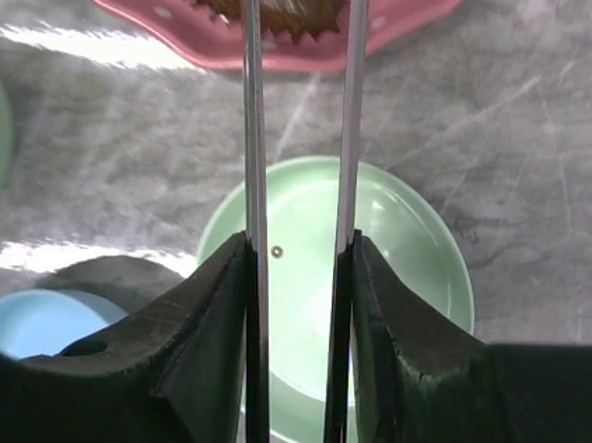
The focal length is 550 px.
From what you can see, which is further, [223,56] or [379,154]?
[379,154]

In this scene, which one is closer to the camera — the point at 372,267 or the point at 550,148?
the point at 372,267

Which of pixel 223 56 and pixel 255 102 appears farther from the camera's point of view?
pixel 223 56

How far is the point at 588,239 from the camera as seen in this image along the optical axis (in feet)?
0.760

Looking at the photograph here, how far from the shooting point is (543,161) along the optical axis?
0.228 meters

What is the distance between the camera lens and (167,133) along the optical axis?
0.241m

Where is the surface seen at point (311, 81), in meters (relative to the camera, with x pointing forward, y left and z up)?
(0.231, -0.007, 0.060)

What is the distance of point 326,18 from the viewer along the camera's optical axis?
196mm

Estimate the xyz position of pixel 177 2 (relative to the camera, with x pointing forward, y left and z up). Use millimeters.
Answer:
(219, 48, 89)

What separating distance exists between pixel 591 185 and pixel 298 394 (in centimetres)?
15.2

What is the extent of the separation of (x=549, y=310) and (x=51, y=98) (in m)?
0.238

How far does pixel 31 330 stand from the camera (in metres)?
0.257

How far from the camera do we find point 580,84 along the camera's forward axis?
0.725 ft

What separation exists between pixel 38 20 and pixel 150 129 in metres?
0.068

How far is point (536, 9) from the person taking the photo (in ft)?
0.713

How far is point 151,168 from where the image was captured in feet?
0.801

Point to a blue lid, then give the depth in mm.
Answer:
(30, 323), 256 mm

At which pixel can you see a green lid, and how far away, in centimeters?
[407,253], 22.0 centimeters

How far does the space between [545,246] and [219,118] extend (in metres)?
0.151
